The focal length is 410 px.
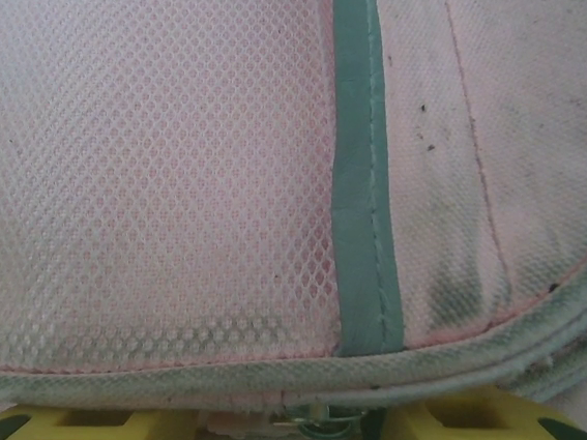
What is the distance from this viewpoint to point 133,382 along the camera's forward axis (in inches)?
2.49

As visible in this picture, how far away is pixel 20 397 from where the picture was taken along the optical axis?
0.065 meters

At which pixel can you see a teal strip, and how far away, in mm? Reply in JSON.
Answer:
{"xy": [362, 238], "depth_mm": 70}

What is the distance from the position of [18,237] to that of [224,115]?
0.047 m

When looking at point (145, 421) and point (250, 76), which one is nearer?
point (145, 421)

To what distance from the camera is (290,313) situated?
2.89 inches

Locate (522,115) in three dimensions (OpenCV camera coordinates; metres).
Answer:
(0.050, -0.023, 0.090)

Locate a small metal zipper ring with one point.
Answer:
(325, 424)

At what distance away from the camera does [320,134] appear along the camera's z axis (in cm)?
8.4

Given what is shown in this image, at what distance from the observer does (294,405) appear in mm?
67

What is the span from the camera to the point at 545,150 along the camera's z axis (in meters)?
0.087

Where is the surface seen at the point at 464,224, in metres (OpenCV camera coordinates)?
(0.034, 0.001, 0.081)

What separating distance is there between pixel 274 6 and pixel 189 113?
0.035 m

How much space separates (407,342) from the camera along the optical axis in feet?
0.223

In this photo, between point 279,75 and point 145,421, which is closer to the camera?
point 145,421

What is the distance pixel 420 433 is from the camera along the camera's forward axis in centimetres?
6.0

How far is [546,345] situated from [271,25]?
0.283 ft
